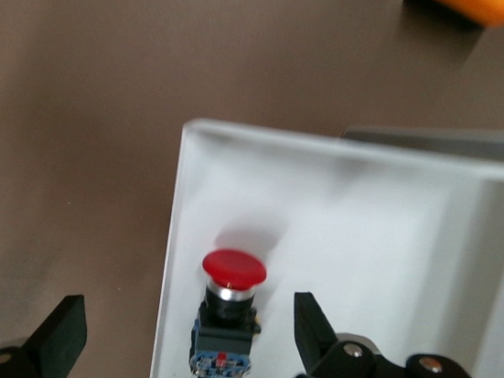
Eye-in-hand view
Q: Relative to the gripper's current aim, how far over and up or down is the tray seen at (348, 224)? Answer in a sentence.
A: Lining up the fingers on the tray seen at (348, 224) means moving them 0.095 meters right and 0.020 meters up.
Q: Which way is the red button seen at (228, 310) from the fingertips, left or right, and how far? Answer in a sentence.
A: I need to move sideways to line up with the red button seen at (228, 310), and the move is 0.020 meters right.
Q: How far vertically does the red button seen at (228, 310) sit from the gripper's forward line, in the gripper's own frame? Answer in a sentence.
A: In the eye-in-hand camera, the up/down gap between the gripper's aim and the red button seen at (228, 310) is 0.028 meters down.
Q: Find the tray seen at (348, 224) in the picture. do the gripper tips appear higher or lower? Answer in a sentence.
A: In the picture, the gripper tips appear lower than the tray seen at (348, 224).
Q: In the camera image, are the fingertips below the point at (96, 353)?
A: No.
